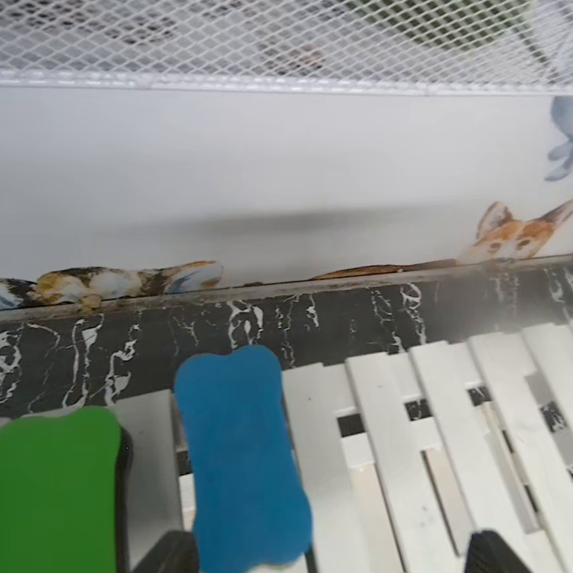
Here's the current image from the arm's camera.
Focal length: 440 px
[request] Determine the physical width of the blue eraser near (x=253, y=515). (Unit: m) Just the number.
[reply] 0.032
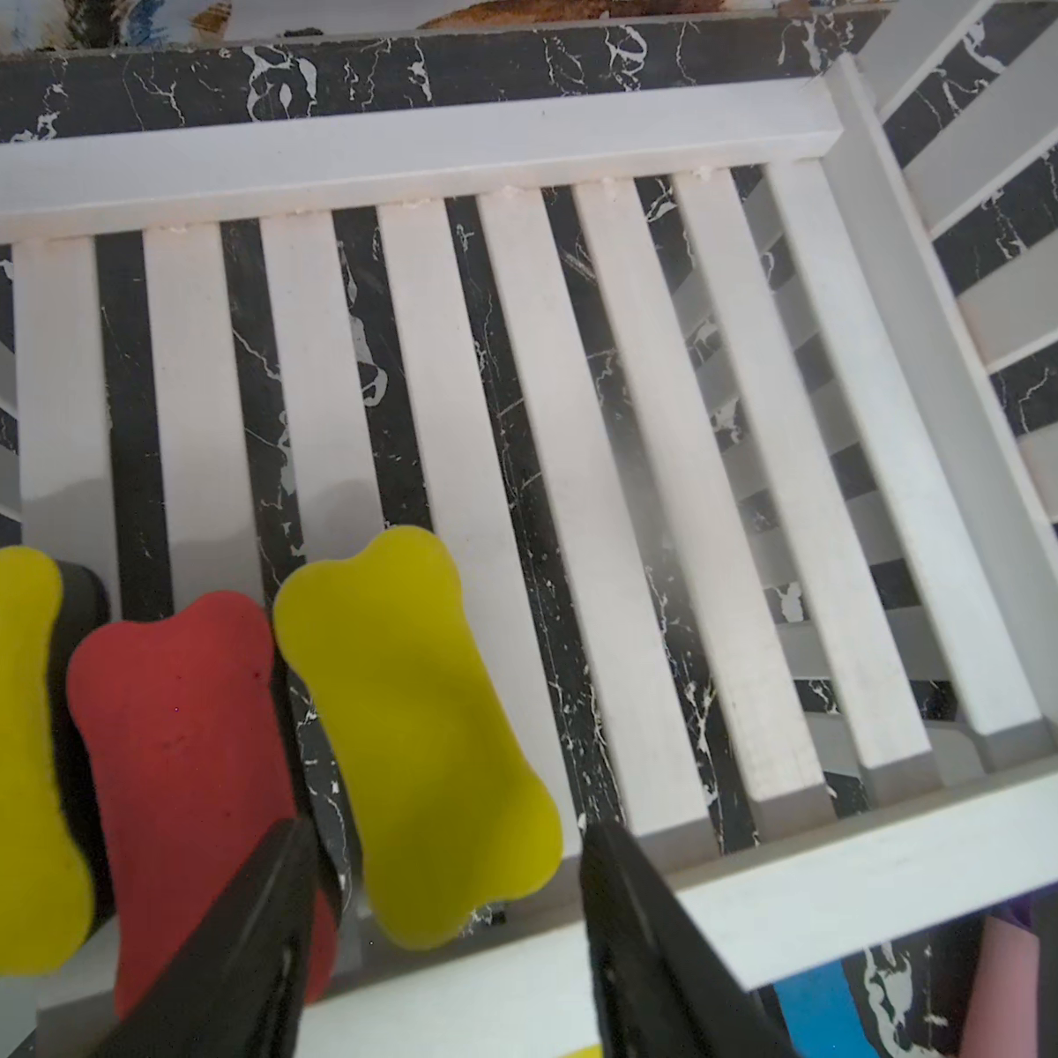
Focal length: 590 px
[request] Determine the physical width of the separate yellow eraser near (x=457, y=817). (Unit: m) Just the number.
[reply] 0.032
